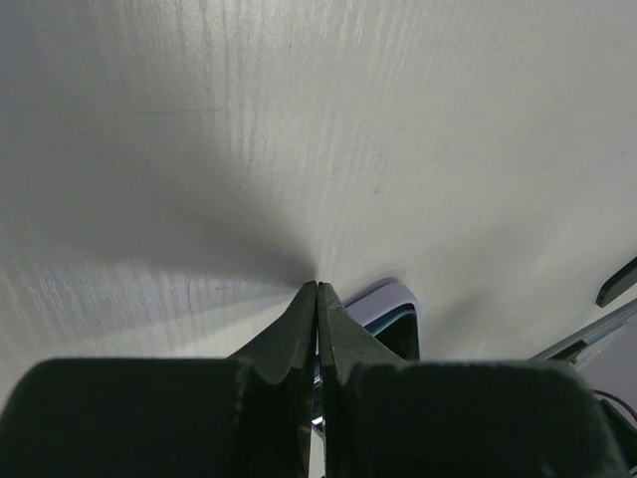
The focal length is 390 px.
Comparing point (117, 61) and point (276, 100), the more distant object is point (276, 100).
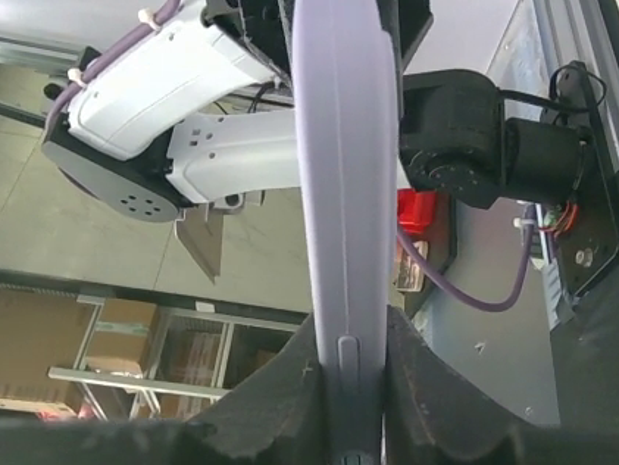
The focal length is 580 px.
Comparing point (241, 296) and point (515, 374), the more distant object is point (241, 296).
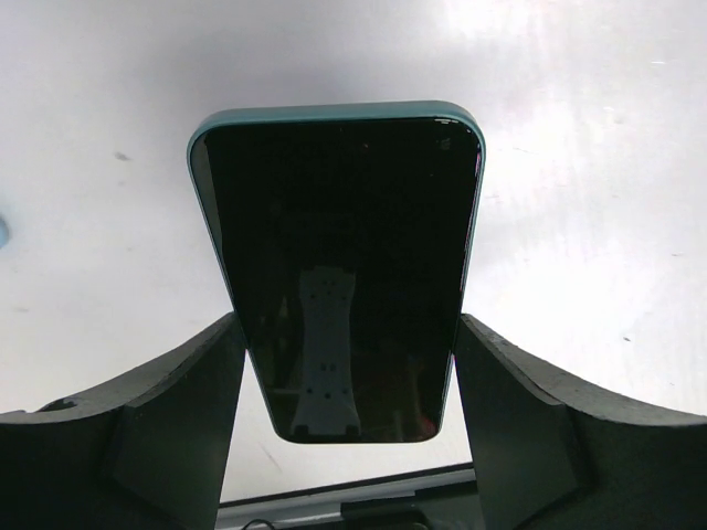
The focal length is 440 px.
Comparing point (595, 491) and point (43, 327), the more distant object is point (43, 327).
